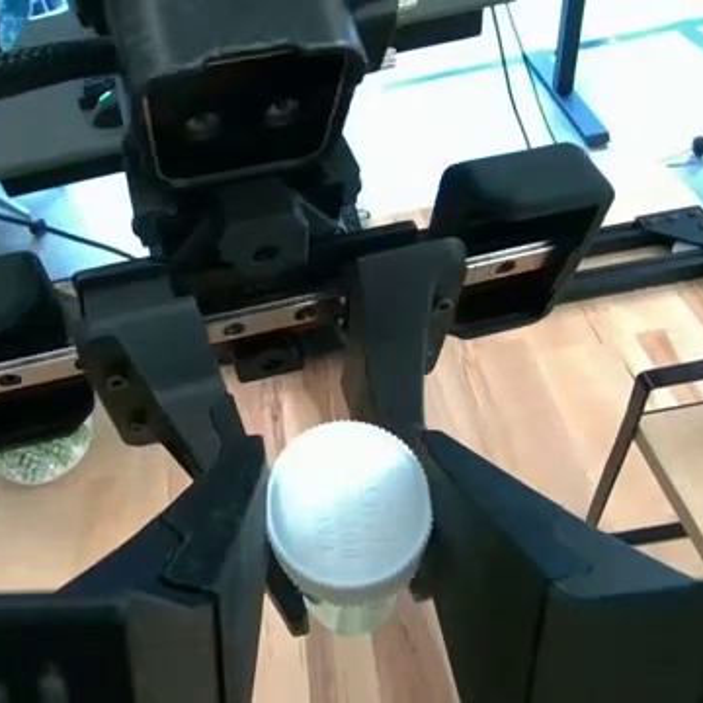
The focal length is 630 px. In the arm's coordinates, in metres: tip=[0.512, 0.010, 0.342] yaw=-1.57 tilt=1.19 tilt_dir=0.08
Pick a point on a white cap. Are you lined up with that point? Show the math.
White cap: at (344, 512)
Spot straight below the gripper: (344, 459)
Gap right in the image ≈ 0.000 m
Gap up in the image ≈ -0.014 m
Image right, in the arm's axes = (cos(yaw), sin(yaw)) = (cos(-1.57), sin(-1.57)) = (0.001, -1.000)
Image up, in the arm's axes = (-sin(yaw), cos(yaw)) = (1.000, 0.001)
Move = gap right * image right + gap up * image up = 0.000 * (0.001, -1.000) + (-0.014) * (1.000, 0.001) = (-0.014, 0.000) m
Target = tip + move = (0.512, 0.010) + (-0.014, 0.000) = (0.498, 0.010) m
Distance to move = sqrt((-0.014)^2 + 0.000^2) = 0.014 m
Lined up (within 0.02 m)? 0.014 < 0.02, so yes
